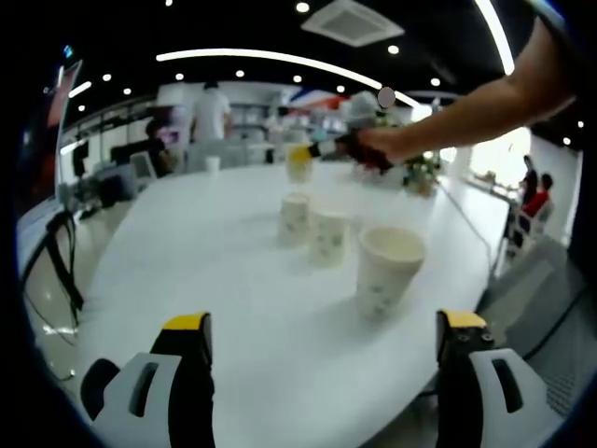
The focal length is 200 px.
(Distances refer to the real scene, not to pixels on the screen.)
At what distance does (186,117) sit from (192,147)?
1.954 metres

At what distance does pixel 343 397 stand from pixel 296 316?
0.113 meters

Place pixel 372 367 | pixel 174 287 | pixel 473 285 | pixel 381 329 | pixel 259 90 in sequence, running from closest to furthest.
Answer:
pixel 372 367 < pixel 381 329 < pixel 174 287 < pixel 473 285 < pixel 259 90

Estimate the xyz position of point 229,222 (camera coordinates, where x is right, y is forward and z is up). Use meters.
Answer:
(-0.202, 0.429, 0.016)

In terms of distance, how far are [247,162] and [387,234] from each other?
4.456 feet

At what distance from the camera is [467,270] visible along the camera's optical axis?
1.055ft

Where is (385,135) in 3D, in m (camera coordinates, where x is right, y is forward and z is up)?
(0.126, 0.324, 0.173)

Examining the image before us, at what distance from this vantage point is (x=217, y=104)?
1842 mm

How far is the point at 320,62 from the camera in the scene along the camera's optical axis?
3.096 m

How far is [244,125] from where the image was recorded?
4.413 m

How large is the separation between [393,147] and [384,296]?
27.0 cm

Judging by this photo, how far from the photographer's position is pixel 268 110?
14.959ft

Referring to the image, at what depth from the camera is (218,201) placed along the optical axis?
1.804 ft

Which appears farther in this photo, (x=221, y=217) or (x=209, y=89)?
(x=209, y=89)

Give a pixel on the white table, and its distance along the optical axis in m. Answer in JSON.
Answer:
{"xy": [187, 252], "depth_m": 0.308}

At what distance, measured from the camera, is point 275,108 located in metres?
4.642

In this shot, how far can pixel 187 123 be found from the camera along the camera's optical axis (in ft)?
7.313

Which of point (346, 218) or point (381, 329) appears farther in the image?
point (346, 218)
